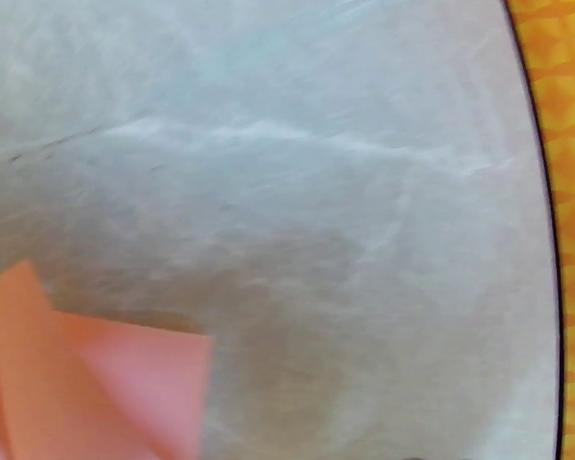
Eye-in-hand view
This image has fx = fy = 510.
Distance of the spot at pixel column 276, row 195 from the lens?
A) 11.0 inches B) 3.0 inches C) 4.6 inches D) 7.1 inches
D
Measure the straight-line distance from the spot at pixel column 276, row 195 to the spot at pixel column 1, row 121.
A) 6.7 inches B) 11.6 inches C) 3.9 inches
C
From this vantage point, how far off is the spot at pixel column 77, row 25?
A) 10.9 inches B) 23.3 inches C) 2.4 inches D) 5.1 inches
D
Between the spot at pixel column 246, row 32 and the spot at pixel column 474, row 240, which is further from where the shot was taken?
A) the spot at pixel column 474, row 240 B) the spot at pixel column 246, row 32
A
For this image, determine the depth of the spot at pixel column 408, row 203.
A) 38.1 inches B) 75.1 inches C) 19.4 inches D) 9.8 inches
D
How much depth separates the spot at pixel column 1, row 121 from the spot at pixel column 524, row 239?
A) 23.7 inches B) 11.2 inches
B
